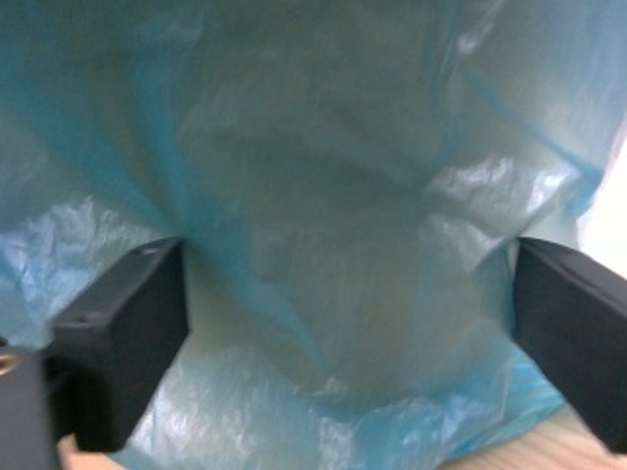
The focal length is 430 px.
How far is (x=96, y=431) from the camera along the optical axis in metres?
0.07

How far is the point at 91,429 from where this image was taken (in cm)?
6.8

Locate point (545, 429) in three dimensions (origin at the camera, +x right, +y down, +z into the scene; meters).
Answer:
(0.096, 0.080, 0.174)

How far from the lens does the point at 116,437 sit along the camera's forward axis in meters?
0.07

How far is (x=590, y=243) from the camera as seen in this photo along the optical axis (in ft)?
0.85

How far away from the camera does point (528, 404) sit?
0.17 metres

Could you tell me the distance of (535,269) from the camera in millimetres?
97

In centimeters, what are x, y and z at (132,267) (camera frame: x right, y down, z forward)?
(-3.6, 0.6, 8.4)

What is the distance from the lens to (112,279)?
0.08 m

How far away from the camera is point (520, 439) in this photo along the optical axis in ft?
0.57
